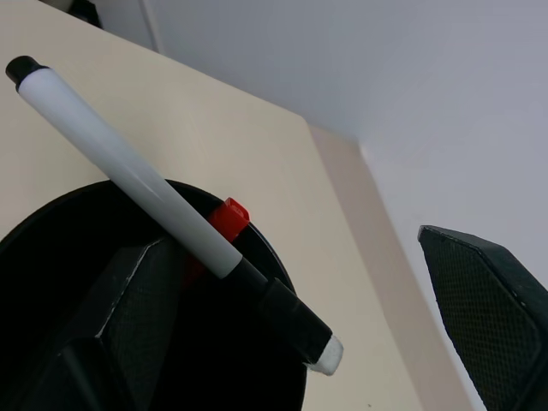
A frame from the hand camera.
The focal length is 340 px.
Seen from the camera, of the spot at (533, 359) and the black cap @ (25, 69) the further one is the black cap @ (25, 69).
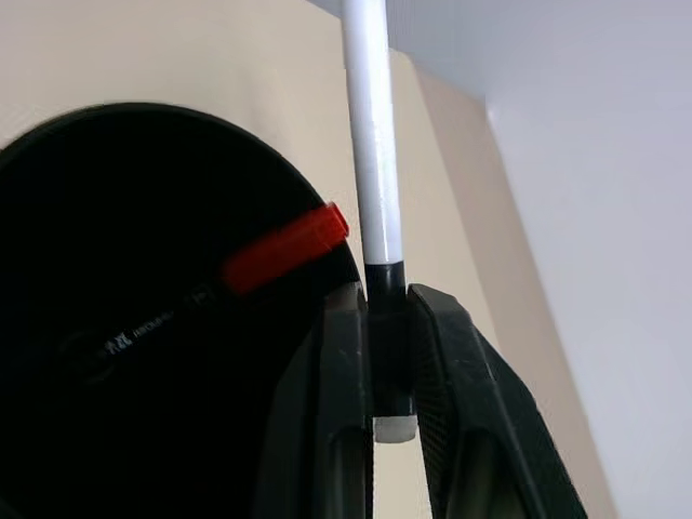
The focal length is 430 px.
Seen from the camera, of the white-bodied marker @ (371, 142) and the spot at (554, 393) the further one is the spot at (554, 393).
